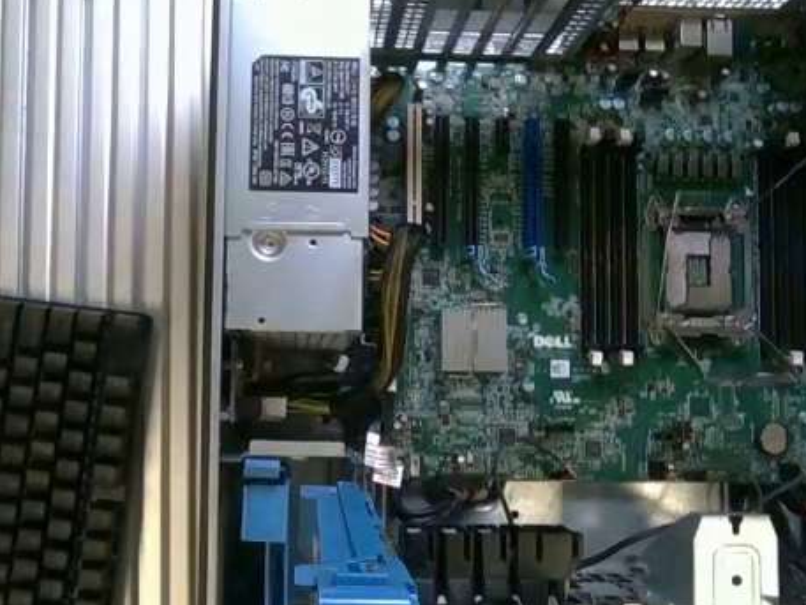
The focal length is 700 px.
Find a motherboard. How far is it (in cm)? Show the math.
Pixel: (616, 314)
Edges: (603, 62), (603, 478)
Size in the image = 478 - 62 = 416 px
Physical size ~ 28.5 cm
Depth = focal length * physical size / size in the image = 700 * 28.5 / 416 = 48.0 cm
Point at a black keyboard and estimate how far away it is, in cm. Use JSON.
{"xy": [44, 418], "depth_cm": 44.3}
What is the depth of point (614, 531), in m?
0.471
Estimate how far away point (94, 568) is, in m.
0.439
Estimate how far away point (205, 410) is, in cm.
32.5
